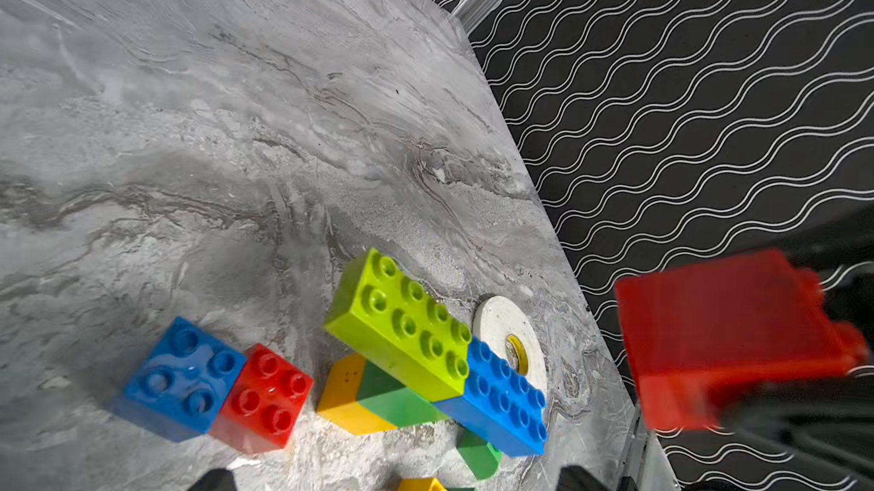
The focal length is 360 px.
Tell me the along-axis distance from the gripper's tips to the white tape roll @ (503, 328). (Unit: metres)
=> 0.255
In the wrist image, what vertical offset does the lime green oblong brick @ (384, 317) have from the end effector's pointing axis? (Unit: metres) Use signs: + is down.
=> -0.015
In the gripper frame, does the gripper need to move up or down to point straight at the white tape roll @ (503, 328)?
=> down
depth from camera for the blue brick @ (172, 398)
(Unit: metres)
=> 0.133
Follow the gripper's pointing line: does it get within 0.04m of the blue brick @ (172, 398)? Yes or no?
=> No
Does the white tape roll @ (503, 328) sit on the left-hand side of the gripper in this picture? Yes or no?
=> No
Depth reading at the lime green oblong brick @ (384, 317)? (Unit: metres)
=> 0.139
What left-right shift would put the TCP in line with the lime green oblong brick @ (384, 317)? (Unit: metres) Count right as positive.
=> -0.006
